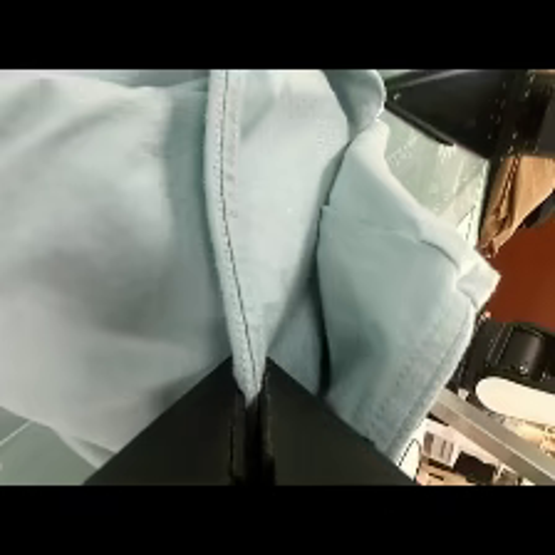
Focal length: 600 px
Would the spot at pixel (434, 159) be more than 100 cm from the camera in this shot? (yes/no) No.
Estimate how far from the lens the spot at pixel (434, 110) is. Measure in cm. Approximately 53.8 cm.
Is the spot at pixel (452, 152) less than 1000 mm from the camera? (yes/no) Yes.
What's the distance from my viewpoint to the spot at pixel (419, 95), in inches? Approximately 19.5 in.
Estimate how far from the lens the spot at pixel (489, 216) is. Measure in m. Approximately 0.895 m.
